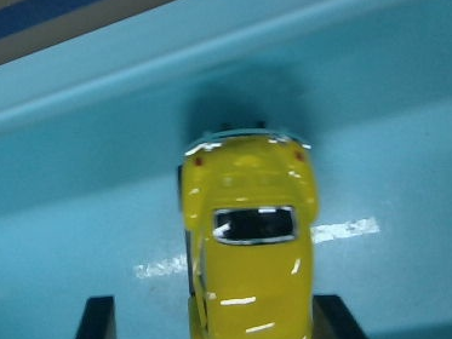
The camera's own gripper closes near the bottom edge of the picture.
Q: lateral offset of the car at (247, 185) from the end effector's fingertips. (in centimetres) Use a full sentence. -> Compared with the fingertips, the car sits off to the side by 1 cm right.
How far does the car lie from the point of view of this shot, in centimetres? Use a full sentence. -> The car has a depth from the camera of 17 cm.
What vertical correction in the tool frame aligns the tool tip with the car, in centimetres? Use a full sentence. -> In the wrist camera image, the vertical offset of the car from the gripper's pointing line is 4 cm up.
